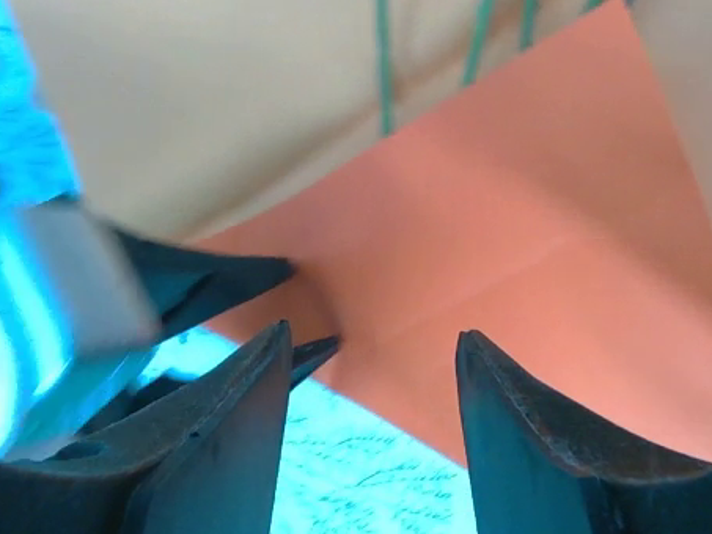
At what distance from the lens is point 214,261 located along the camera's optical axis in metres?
0.248

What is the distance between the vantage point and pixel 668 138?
0.705 ft

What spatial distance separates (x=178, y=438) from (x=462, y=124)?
0.195 m

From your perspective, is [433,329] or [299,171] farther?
[299,171]

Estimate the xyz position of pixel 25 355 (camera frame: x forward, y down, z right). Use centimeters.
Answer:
(11.5, 1.6, -6.0)

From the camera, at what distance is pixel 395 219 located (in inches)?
10.45

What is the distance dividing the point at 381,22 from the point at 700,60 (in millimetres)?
124

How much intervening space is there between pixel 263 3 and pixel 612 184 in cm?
17.4

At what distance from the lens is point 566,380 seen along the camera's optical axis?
0.241 m

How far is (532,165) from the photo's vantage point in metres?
0.238

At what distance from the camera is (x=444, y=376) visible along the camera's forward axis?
0.870 ft

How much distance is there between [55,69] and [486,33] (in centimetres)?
24.6

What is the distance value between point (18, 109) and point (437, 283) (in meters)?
0.275

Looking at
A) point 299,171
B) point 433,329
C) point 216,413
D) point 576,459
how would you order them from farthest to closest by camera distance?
point 299,171 → point 433,329 → point 216,413 → point 576,459

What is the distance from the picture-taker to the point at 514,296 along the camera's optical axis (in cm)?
24.6

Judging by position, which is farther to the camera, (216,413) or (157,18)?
(157,18)

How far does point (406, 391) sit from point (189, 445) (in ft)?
0.667

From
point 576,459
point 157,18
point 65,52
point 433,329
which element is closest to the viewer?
point 576,459

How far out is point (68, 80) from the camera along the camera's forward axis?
13.60 inches

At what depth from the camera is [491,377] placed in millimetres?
108

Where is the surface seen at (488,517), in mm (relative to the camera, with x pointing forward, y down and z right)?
(107, 44, 23)

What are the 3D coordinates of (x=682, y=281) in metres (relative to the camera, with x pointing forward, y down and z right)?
(0.219, 0.005, 0.119)
